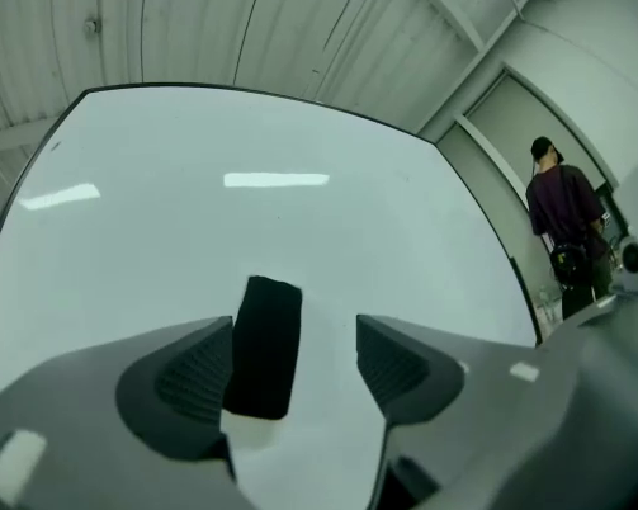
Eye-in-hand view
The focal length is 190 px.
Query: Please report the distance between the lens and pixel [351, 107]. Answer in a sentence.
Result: From where the picture was taken, pixel [351, 107] is about 140.2 cm away.
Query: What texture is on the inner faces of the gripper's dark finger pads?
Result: Fine ridges
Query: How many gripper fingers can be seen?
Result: Two gripper fingers can be seen.
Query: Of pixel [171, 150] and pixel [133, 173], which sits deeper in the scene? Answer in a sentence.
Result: Comparing pixel [133, 173] and pixel [171, 150], the more distant object is pixel [171, 150].
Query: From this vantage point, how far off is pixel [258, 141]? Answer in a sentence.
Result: The depth of pixel [258, 141] is 24.7 cm.
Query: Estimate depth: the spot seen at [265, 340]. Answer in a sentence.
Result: The spot seen at [265, 340] sits 15.6 cm from the camera.
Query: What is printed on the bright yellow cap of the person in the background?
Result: The person's cap isn't yellow; it is black.
